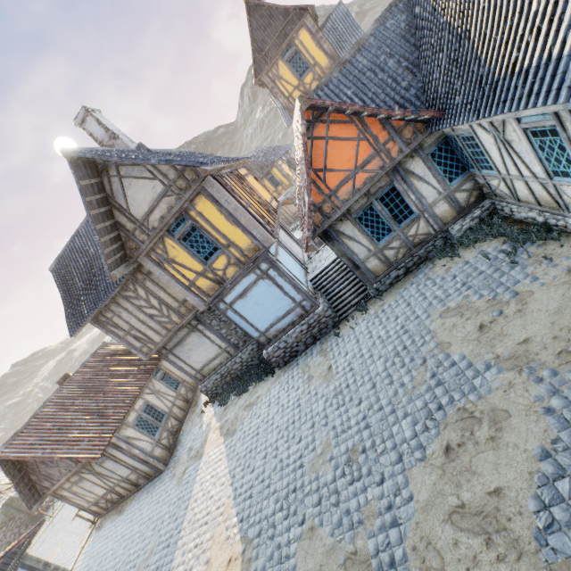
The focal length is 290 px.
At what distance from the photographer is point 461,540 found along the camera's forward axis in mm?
4359

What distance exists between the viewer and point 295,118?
33.0 feet

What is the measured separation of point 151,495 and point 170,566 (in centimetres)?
485

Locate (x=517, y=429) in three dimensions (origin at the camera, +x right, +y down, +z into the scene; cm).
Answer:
(389, 241, 478)

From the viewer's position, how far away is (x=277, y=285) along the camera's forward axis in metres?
10.6

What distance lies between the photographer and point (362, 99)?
8.84 meters

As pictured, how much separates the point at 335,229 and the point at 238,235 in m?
3.33

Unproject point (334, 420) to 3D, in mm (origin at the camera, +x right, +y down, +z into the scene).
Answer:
(1342, 3730, 7879)

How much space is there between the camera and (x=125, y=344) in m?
13.1

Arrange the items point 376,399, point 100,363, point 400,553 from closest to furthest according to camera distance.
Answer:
point 400,553, point 376,399, point 100,363

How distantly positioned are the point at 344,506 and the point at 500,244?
7651mm

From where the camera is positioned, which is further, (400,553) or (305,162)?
(305,162)

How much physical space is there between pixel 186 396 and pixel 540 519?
1646cm

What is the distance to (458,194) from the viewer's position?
896 centimetres

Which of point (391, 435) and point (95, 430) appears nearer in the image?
point (391, 435)

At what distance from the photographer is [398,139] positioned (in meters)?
7.85

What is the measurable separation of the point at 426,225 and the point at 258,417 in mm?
9053

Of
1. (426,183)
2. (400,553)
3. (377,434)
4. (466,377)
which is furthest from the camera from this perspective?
(426,183)

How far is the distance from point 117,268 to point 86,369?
10.3 m

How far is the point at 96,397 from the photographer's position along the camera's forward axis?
1452 cm

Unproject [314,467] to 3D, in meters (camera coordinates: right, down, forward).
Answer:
(0.74, 4.64, 7.30)

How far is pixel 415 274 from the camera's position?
968 centimetres
